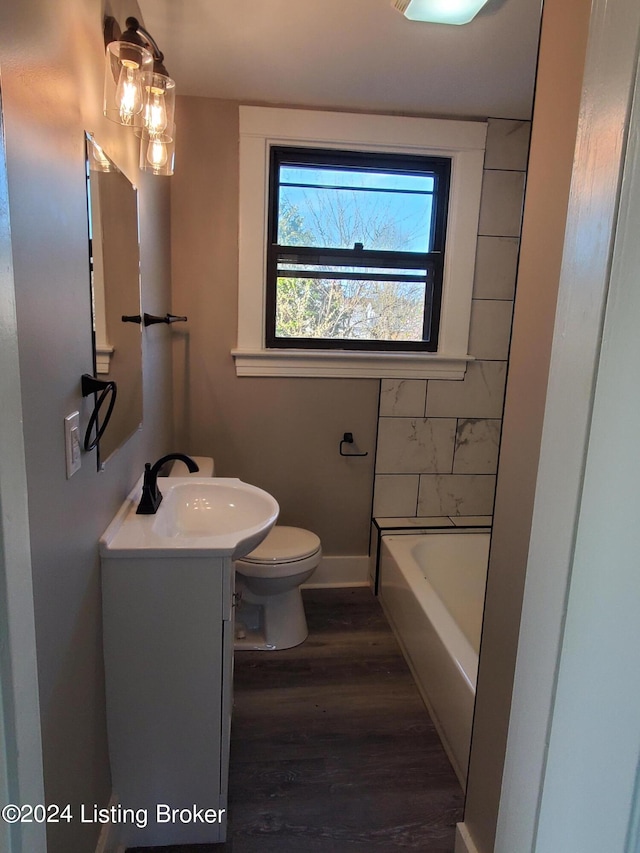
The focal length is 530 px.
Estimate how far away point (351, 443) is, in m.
2.766
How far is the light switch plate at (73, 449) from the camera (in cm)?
105.6
